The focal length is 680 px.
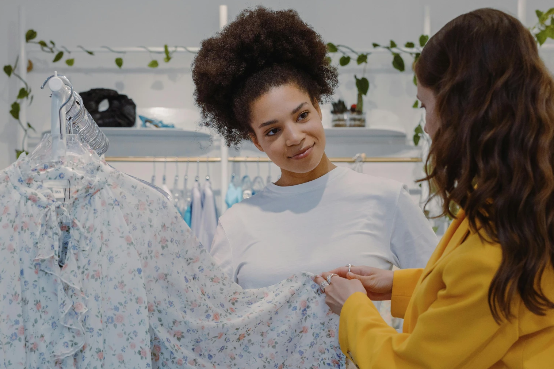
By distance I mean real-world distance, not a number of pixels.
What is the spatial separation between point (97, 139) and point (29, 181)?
0.44m

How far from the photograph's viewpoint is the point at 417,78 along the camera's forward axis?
1.23 metres

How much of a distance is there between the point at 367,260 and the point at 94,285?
2.07 feet

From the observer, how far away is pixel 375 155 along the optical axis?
469cm

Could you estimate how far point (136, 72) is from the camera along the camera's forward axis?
4.70m

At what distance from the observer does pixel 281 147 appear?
170cm

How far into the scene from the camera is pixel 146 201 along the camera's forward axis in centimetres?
153

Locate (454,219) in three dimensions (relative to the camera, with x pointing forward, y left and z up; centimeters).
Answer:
(120, -31, -6)

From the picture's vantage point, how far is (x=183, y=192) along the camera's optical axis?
446cm

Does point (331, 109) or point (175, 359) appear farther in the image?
point (331, 109)

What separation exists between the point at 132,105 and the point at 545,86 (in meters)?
3.58

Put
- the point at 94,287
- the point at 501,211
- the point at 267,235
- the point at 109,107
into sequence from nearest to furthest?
the point at 501,211
the point at 94,287
the point at 267,235
the point at 109,107

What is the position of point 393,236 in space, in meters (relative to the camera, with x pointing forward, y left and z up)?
(1.68, -0.29, -0.13)

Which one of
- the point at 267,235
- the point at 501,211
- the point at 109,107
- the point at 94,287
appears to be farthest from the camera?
the point at 109,107

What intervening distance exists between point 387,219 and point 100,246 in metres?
0.69

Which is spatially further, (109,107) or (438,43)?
(109,107)

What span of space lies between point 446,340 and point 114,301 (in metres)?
0.72

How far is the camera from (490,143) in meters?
1.07

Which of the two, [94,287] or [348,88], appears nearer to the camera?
[94,287]

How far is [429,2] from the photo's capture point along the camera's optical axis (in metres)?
4.77

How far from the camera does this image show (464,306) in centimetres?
106

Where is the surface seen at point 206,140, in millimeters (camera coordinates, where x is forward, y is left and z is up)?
(4394, 459, 284)

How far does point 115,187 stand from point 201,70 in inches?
21.2
